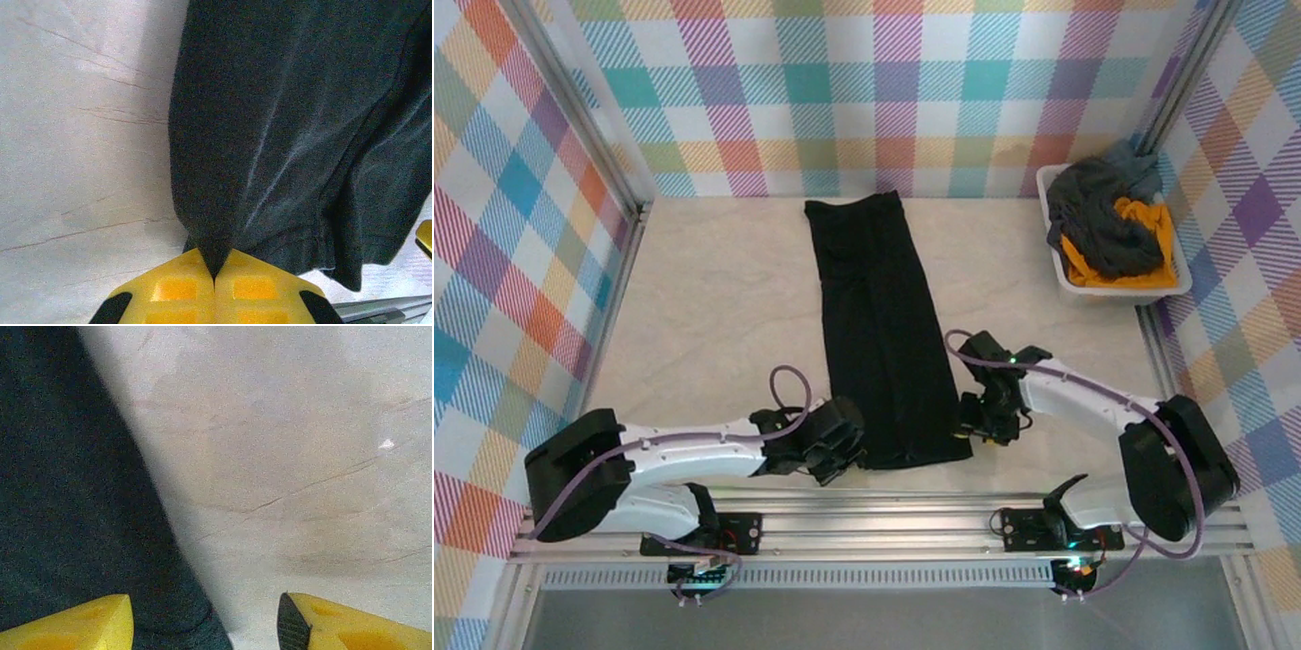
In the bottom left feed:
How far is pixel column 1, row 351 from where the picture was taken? roughly 83 mm
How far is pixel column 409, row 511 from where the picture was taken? roughly 90 mm
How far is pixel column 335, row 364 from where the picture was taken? roughly 74 mm
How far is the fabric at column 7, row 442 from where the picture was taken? roughly 100 mm
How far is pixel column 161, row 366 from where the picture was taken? roughly 78 mm
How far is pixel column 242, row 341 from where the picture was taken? roughly 74 mm
